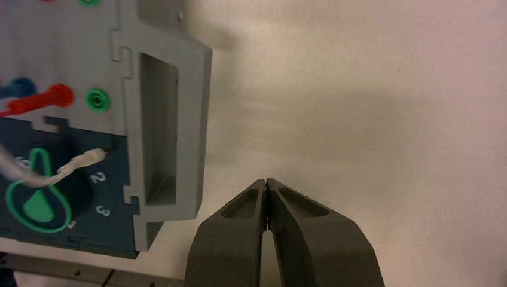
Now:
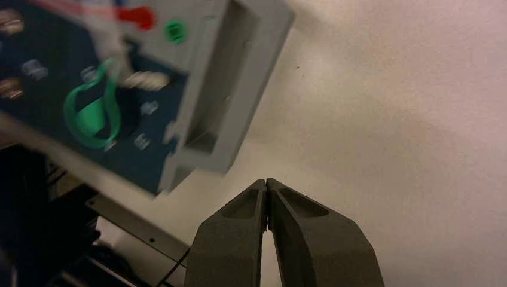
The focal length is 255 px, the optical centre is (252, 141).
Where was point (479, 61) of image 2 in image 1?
out of view
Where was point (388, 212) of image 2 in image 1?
[208, 158]
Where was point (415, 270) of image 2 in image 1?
hidden
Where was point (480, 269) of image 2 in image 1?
[304, 179]
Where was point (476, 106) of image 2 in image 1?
[212, 37]
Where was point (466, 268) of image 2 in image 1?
[294, 183]
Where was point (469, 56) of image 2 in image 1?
out of view
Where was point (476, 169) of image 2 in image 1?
[246, 92]
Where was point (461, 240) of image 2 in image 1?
[275, 159]
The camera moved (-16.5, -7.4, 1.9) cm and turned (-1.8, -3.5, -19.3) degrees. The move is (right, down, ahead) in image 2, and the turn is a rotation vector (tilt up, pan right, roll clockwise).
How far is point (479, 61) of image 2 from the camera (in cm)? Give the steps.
Same point in image 1: out of view, so can't triangulate
Estimated depth ≈ 18.9 cm
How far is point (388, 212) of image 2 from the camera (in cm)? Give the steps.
Same point in image 1: (208, 158)
Lens distortion: small
Without the rotation = (208, 158) rotated by (1.8, 3.5, 19.3) degrees = (222, 137)
Shift in x = 222 - 388 = -166 px
Pixels from centre = 222 - 252 = -30 px
Depth = (focal length × move right - pixels from centre × move ahead) / shift = (255 × (-16.5) - (-30) × 1.9) / (-166) = (-4207.5 - (-57)) / (-166) = -4150.5 / (-166) = 25.0 cm
